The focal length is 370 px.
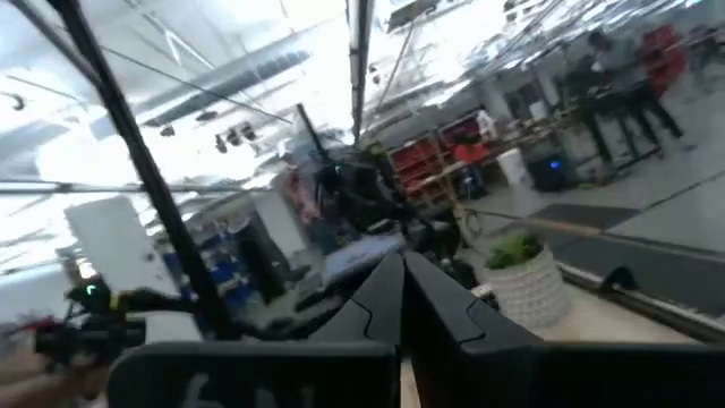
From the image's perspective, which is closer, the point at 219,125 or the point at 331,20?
the point at 331,20

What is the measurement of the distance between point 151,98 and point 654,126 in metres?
5.061

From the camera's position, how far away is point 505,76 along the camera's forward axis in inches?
176.58

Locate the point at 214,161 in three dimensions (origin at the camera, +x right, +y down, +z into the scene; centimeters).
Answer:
(-182.7, -53.9, 443.2)

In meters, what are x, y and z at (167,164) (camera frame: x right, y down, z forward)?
(-2.347, -0.485, 4.308)

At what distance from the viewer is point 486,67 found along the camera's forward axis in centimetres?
459.9

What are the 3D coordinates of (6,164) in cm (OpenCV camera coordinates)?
(-354.0, -40.3, 356.7)

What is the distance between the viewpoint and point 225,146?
4.466 meters

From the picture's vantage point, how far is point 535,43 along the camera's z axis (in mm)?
4275

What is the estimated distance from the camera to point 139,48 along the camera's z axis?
3.045 m

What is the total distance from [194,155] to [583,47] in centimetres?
462.5

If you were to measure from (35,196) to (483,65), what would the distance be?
5.351 m

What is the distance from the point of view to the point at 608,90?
3.822 m

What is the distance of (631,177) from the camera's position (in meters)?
3.799

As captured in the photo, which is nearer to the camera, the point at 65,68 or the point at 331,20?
the point at 65,68

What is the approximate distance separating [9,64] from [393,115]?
3723mm

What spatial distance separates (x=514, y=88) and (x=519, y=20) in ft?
2.568

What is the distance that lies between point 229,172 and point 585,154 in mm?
4124

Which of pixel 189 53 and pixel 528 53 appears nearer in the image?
pixel 189 53

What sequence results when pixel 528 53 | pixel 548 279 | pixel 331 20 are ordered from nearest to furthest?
pixel 548 279 < pixel 331 20 < pixel 528 53

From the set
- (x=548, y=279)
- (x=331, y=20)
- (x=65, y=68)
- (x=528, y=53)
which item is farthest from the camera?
(x=528, y=53)

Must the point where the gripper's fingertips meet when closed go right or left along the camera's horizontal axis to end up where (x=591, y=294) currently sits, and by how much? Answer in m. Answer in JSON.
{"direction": "right", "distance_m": 0.451}

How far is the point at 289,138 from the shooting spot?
14.919 feet

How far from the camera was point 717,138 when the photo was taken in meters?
3.317

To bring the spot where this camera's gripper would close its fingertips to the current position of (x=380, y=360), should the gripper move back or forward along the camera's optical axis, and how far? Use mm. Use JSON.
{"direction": "back", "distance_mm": 76}

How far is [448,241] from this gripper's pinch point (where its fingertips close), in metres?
0.960

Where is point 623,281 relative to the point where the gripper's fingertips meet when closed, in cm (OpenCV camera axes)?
(48.2, 12.6, 57.7)
